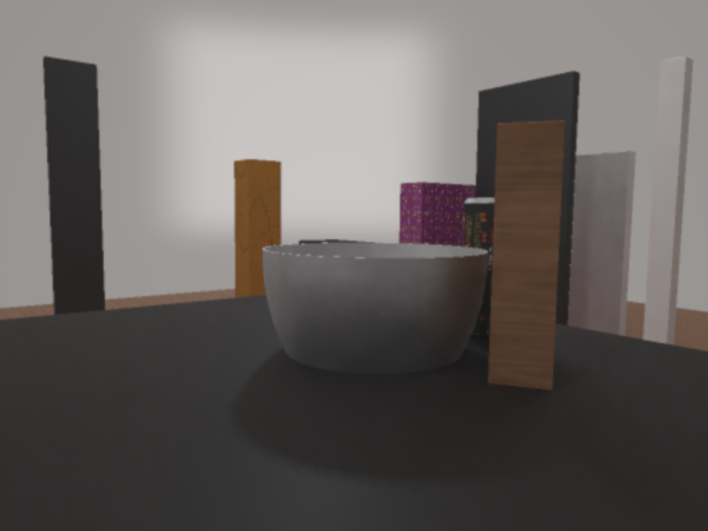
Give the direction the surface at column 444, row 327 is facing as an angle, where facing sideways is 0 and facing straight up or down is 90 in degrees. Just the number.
15

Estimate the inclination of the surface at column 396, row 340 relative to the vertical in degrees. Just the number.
17

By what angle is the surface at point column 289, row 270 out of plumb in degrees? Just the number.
2

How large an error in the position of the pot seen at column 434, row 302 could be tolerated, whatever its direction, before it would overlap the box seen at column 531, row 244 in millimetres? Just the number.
10

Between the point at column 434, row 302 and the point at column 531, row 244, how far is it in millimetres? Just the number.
78

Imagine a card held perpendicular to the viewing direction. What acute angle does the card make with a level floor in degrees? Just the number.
84

